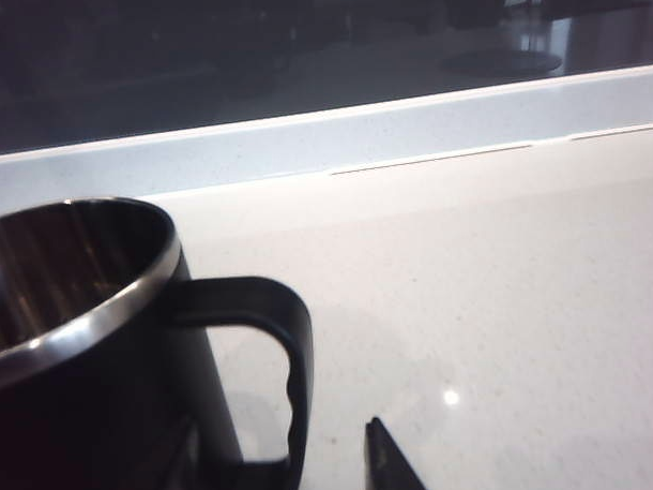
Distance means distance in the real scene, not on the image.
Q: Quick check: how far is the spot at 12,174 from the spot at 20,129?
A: 1.6in.
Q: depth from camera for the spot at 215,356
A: 10.0in.
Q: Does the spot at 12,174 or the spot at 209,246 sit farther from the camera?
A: The spot at 12,174.
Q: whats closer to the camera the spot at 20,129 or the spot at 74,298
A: The spot at 74,298.
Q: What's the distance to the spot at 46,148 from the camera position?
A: 17.8in.
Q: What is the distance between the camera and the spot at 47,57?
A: 16.4in.
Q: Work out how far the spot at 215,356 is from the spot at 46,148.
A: 12.5in.
